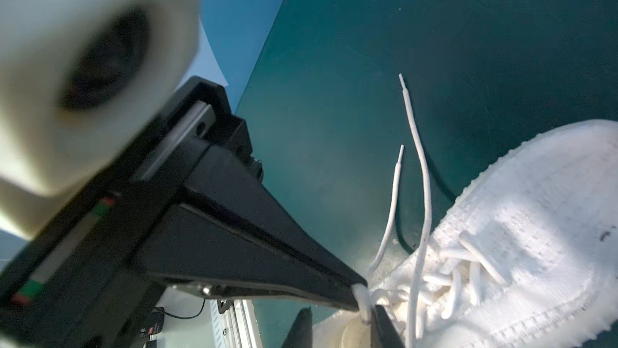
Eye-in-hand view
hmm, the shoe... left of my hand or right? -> right
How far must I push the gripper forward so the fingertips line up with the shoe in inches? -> 1.6
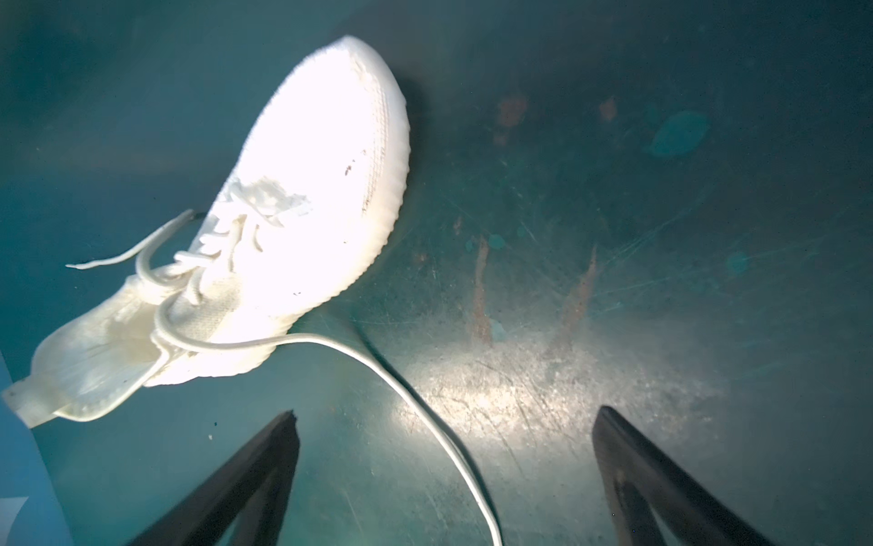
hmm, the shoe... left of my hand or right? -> left
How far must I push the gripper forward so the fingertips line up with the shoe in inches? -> 3.6
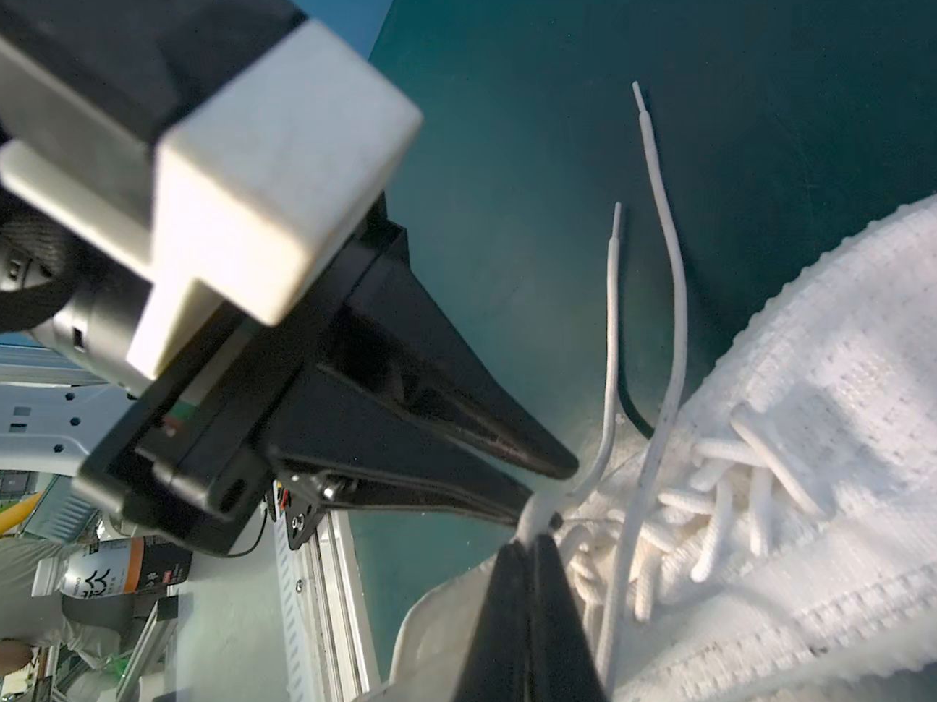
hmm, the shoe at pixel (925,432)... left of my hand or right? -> right
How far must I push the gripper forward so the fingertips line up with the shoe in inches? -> 1.3
